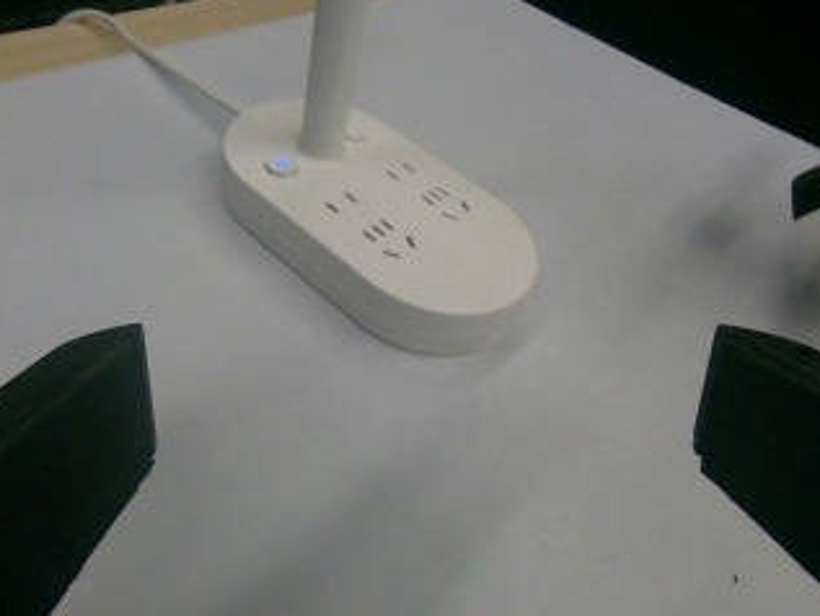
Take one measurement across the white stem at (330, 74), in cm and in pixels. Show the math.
Real size ~ 2.0 cm
Endpoints: (309, 72), (353, 78)
Size in the image = sqrt((353 - 309)**2 + (78 - 72)**2) = 44 px
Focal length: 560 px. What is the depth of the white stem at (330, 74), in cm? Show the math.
Depth = focal length * real size / size in the image = 560 * 2.0 / 44 = 25.5 cm
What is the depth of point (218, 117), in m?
0.347
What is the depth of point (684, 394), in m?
0.272
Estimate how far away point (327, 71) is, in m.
0.253
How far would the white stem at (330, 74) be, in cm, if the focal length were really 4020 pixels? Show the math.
Depth = focal length * real size / size in the image = 4020 * 2.0 / 44 = 182.7 cm
